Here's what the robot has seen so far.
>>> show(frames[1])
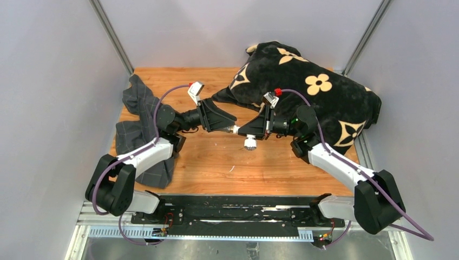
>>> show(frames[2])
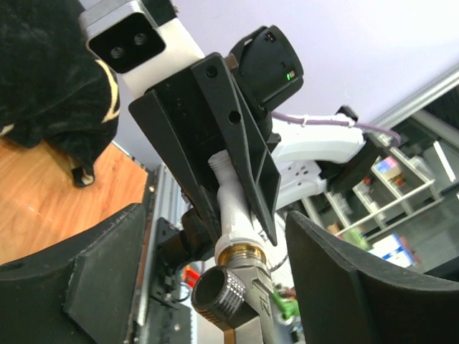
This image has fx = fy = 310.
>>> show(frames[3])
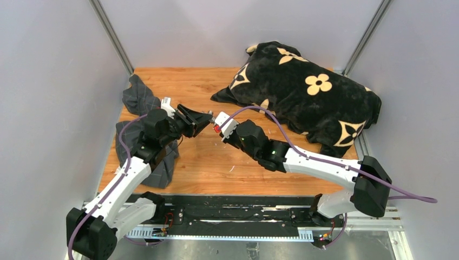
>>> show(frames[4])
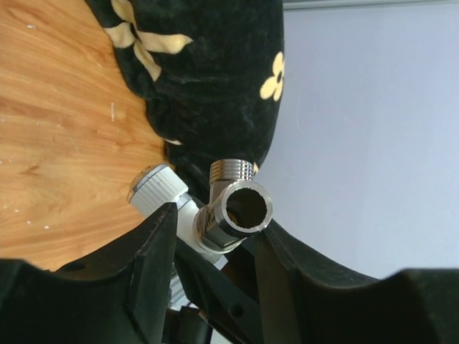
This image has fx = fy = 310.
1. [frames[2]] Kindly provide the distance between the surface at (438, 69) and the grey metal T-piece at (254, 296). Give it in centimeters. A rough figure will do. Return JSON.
{"value_cm": 87}
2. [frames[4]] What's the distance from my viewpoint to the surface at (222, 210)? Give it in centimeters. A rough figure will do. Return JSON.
{"value_cm": 12}
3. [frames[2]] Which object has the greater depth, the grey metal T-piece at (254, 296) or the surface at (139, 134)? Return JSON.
{"value": "surface at (139, 134)"}
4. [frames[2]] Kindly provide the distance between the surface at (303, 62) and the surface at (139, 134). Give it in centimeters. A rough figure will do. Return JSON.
{"value_cm": 44}
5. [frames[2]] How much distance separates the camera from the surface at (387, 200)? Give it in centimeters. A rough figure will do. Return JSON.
{"value_cm": 416}
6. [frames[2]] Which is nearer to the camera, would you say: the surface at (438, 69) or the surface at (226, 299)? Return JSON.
{"value": "surface at (226, 299)"}
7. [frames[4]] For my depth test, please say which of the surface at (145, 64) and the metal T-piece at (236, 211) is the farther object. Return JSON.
{"value": "surface at (145, 64)"}
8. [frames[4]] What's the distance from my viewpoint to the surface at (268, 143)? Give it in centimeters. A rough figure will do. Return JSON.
{"value_cm": 67}
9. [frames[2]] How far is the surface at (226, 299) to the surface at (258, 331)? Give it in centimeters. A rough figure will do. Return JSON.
{"value_cm": 2}
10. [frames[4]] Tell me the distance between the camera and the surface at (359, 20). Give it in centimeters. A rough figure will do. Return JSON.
{"value_cm": 80}
